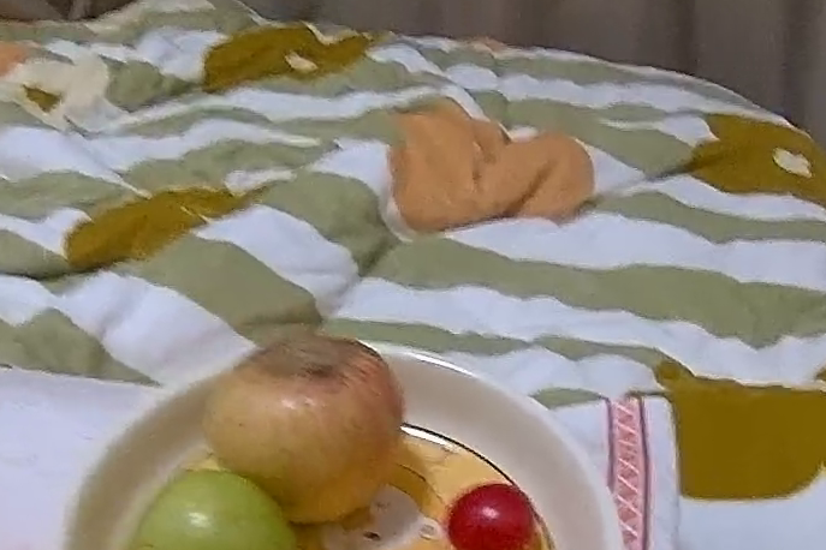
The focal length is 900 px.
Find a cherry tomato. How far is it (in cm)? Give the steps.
Pixel: (492, 524)
Opposite edges: (451, 506), (536, 538)
Size in pixels = √((536 - 451)² + (538 - 506)²) = 91 px
Actual size ≈ 3.3 cm
Depth = focal length · actual size / size in pixels = 900 · 3.3 / 91 = 32.6 cm
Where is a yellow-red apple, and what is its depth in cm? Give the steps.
Pixel: (309, 419)
Opposite edges: (242, 361), (386, 482)
Size in pixels = √((386 - 242)² + (482 - 361)²) = 188 px
Actual size ≈ 6.8 cm
Depth = focal length · actual size / size in pixels = 900 · 6.8 / 188 = 32.6 cm
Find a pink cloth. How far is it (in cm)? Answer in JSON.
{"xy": [33, 437], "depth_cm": 40.1}
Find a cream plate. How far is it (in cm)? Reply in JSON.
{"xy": [586, 485], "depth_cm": 31.7}
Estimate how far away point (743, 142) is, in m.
0.932
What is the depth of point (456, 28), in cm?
134.8
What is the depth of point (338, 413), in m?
0.308
